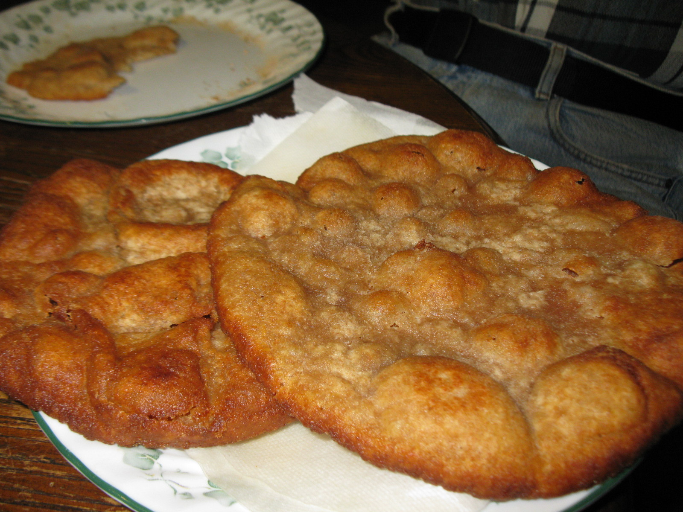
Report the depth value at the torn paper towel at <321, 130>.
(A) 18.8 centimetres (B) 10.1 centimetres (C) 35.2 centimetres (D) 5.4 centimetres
C
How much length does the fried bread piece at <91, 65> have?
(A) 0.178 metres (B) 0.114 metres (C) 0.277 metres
B
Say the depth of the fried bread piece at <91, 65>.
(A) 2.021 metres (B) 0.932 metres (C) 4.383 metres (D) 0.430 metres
D
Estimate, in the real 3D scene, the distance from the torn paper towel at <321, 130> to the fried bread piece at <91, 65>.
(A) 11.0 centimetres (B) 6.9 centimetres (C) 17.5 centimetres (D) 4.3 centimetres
C
